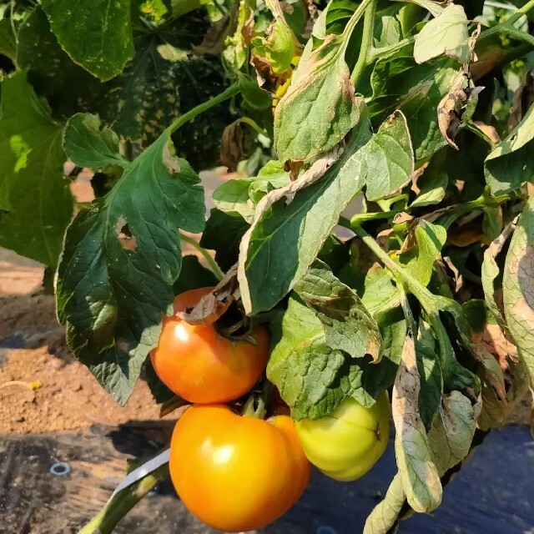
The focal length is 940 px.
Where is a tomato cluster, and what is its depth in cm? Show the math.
Pixel: (249, 446)
Edge pixels: (151, 353), (348, 480)
Apparent size = sqrt((348 - 151)**2 + (480 - 353)**2) = 234 px
Physical size ~ 13.3 cm
Depth = focal length * physical size / apparent size = 940 * 13.3 / 234 = 53.4 cm
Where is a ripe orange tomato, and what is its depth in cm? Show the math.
Pixel: (236, 466)
Edge pixels: (171, 443), (303, 490)
Apparent size = sqrt((303 - 171)**2 + (490 - 443)**2) = 140 px
Physical size ~ 8.0 cm
Depth = focal length * physical size / apparent size = 940 * 8.0 / 140 = 53.7 cm
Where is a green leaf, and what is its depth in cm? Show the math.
Pixel: (123, 257)
Edge pixels: (106, 390), (166, 132)
Apparent size = sqrt((166 - 106)**2 + (390 - 132)**2) = 265 px
Physical size ~ 14.7 cm
Depth = focal length * physical size / apparent size = 940 * 14.7 / 265 = 52.1 cm
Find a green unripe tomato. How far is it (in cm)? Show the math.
Pixel: (347, 438)
Edge pixels: (308, 459), (389, 416)
Apparent size = sqrt((389 - 308)**2 + (459 - 416)**2) = 92 px
Physical size ~ 5.0 cm
Depth = focal length * physical size / apparent size = 940 * 5.0 / 92 = 51.1 cm
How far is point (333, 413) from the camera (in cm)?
50.8
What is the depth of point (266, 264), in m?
0.44
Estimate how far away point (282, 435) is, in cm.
53.8
